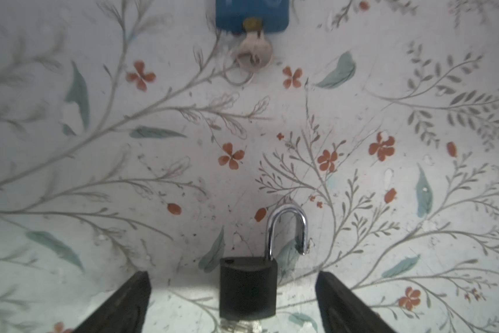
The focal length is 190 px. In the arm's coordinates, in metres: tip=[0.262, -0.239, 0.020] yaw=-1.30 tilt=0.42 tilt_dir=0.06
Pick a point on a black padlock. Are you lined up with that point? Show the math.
Black padlock: pixel (248, 290)
Going straight down, the gripper lands at: (229, 273)
Gap right in the image ≈ 0.010 m
Gap up in the image ≈ -0.007 m
Image right, in the arm's axes = (cos(yaw), sin(yaw)) = (cos(-1.30), sin(-1.30)) = (0.267, -0.964)
Image up, in the arm's axes = (-sin(yaw), cos(yaw)) = (0.964, 0.267)
Move = gap right × image right + gap up × image up = 0.010 × (0.267, -0.964) + (-0.007) × (0.964, 0.267) = (-0.004, -0.012) m
Goal = tip + move = (0.262, -0.239) + (-0.004, -0.012) = (0.258, -0.251) m
Distance to move = √((-0.004)² + (-0.012)²) = 0.013 m
Lined up (within 0.02 m)? 0.013 < 0.02, so yes
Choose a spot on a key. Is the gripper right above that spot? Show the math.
Key: pixel (244, 329)
Going straight down, the gripper lands at: (229, 273)
Gap right in the image ≈ 0.010 m
Gap up in the image ≈ -0.040 m
Image right, in the arm's axes = (cos(yaw), sin(yaw)) = (cos(-1.30), sin(-1.30)) = (0.267, -0.964)
Image up, in the arm's axes = (-sin(yaw), cos(yaw)) = (0.964, 0.267)
Move = gap right × image right + gap up × image up = 0.010 × (0.267, -0.964) + (-0.040) × (0.964, 0.267) = (-0.036, -0.020) m
Goal = tip + move = (0.262, -0.239) + (-0.036, -0.020) = (0.226, -0.259) m
Distance to move = √((-0.036)² + (-0.020)²) = 0.041 m
Lined up (within 0.02 m)? 0.041 ≥ 0.02, so no
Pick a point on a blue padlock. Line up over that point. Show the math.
Blue padlock: pixel (252, 12)
Going straight down, the gripper lands at: (229, 273)
Gap right in the image ≈ 0.011 m
Gap up in the image ≈ 0.123 m
Image right, in the arm's axes = (cos(yaw), sin(yaw)) = (cos(-1.30), sin(-1.30)) = (0.267, -0.964)
Image up, in the arm's axes = (-sin(yaw), cos(yaw)) = (0.964, 0.267)
Move = gap right × image right + gap up × image up = 0.011 × (0.267, -0.964) + 0.123 × (0.964, 0.267) = (0.122, 0.022) m
Goal = tip + move = (0.262, -0.239) + (0.122, 0.022) = (0.384, -0.217) m
Distance to move = √(0.122² + 0.022²) = 0.124 m
Lined up to begin with (within 0.02 m)? 0.124 ≥ 0.02, so no
